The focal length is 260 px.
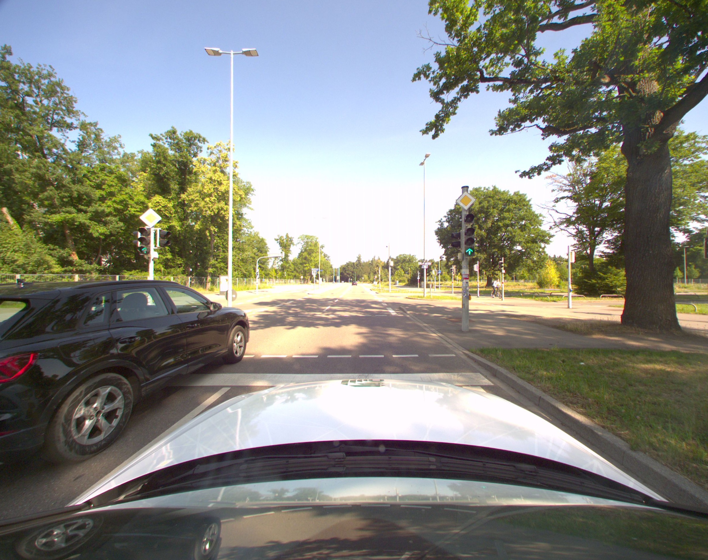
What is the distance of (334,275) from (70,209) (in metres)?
56.0

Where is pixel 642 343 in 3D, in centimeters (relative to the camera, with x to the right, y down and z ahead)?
(648, 146, 606)

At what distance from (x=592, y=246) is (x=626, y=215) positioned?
18.6 m

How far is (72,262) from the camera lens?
74.6 feet

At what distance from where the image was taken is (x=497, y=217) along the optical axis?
49009 millimetres

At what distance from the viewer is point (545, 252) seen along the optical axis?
4713 centimetres

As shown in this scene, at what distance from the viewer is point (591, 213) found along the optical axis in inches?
893

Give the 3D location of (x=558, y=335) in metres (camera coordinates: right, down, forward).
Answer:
(5.27, 1.50, 7.01)

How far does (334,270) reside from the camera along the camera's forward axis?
2940 inches

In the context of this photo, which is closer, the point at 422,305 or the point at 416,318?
the point at 416,318

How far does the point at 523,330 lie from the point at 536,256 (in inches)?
1798

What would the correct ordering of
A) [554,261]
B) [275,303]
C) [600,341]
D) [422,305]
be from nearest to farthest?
[600,341] < [422,305] < [275,303] < [554,261]

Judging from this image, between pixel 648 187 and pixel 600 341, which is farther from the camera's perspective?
pixel 648 187

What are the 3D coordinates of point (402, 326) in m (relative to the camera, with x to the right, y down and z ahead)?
(1.45, 1.57, 8.75)

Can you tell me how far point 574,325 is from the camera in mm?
7826

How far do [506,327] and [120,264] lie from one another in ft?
129

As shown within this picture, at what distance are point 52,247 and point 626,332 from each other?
115 ft

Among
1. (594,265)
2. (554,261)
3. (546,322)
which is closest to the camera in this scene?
(546,322)

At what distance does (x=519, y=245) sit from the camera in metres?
51.3

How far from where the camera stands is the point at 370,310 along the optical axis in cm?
1369

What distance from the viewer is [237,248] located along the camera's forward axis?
54.6 m

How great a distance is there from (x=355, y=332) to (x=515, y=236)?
45.2 meters

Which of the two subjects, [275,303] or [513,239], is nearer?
[275,303]
